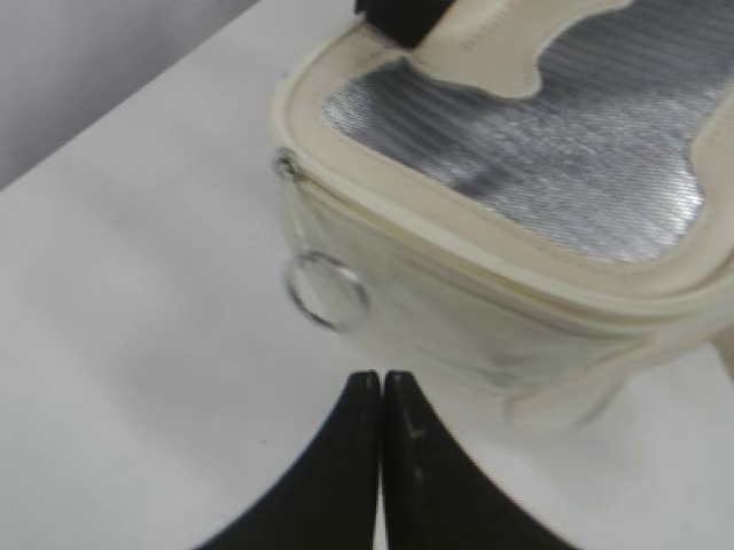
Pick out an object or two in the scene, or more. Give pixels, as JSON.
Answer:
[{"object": "bag", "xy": [482, 332]}]

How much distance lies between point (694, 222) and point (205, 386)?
0.222m

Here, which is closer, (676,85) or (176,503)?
(676,85)

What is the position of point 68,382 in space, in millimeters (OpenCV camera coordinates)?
(-152, 64, 290)

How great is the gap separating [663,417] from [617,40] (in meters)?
0.156

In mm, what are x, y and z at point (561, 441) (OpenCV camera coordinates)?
(83, 79, 242)

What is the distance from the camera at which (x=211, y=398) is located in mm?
274

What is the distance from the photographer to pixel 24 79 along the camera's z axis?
0.371 meters

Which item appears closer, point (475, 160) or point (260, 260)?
point (475, 160)

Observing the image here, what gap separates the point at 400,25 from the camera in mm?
186

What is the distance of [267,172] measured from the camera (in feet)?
1.148

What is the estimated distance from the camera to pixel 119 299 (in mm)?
313

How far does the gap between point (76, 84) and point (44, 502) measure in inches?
11.05

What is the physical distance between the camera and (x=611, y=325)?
135 mm

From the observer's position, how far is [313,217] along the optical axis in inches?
6.75

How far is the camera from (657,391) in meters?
0.247

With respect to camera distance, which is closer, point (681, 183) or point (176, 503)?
point (681, 183)

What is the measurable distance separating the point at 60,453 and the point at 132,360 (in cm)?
5.2
